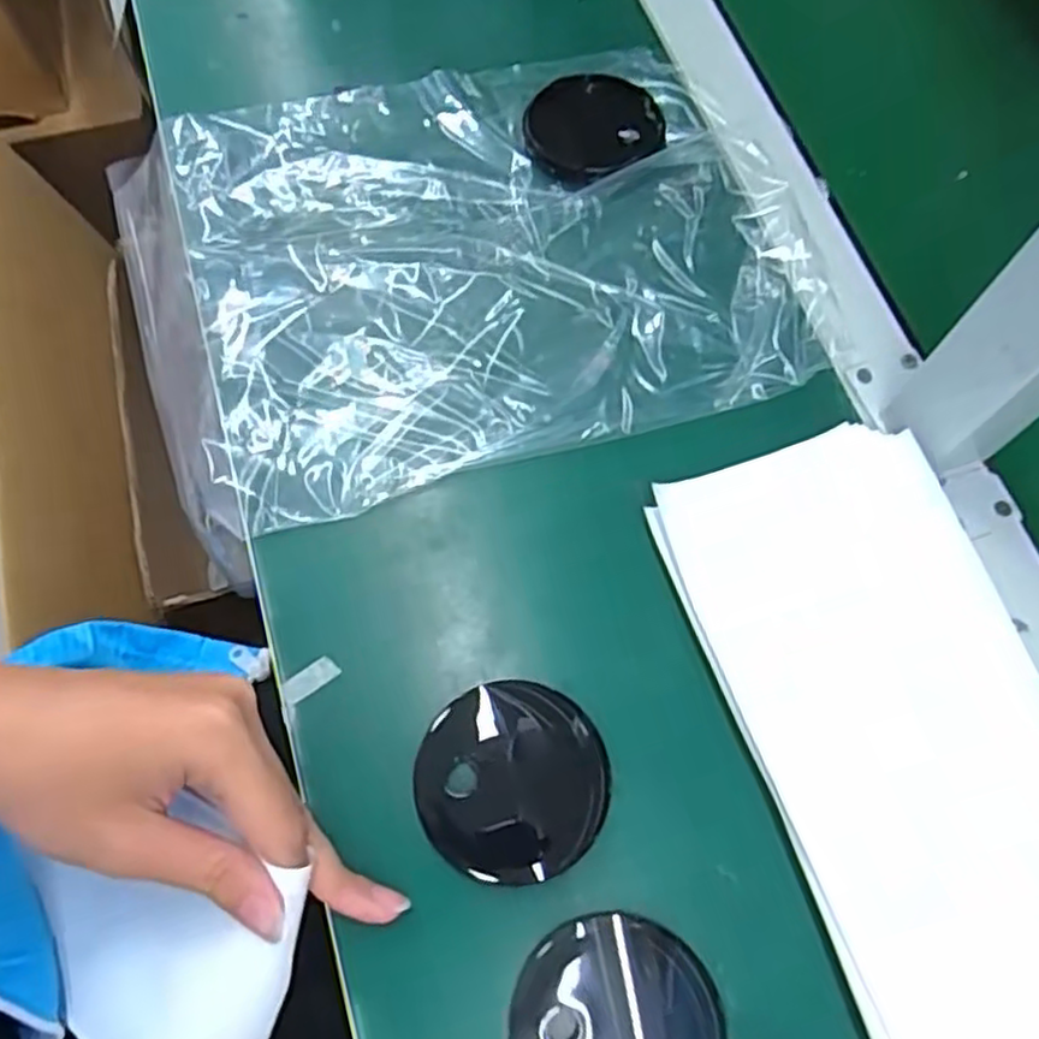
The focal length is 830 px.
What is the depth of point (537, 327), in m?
0.427
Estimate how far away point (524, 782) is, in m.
0.334
